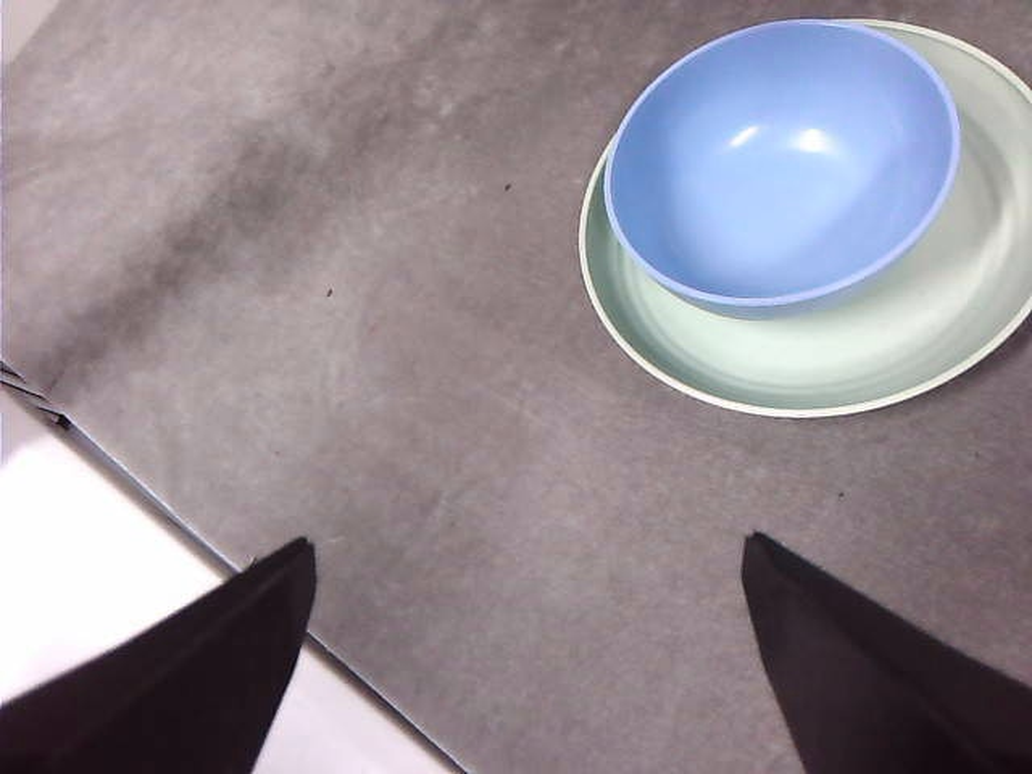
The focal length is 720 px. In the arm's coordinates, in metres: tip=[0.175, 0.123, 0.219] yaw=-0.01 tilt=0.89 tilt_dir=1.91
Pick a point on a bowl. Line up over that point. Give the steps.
Bowl: pixel (774, 152)
Going straight down, the gripper lands at: (720, 666)
Offset right in the picture: about 0.054 m
Offset up in the picture: about 0.239 m
Picture right, in the arm's axes = (cos(yaw), sin(yaw)) = (cos(-0.01), sin(-0.01)) = (1.000, -0.010)
Picture up, in the arm's axes = (-sin(yaw), cos(yaw)) = (0.010, 1.000)
Move = offset right * picture right + offset up * picture up = 0.054 * (1.000, -0.010) + 0.239 * (0.010, 1.000) = (0.056, 0.238) m
Goal = tip + move = (0.175, 0.123) + (0.056, 0.238) = (0.231, 0.361) m
Length of the move = sqrt(0.056^2 + 0.238^2) = 0.244 m
Lined up before the move (within 0.02 m)? 0.244 >= 0.02, so no
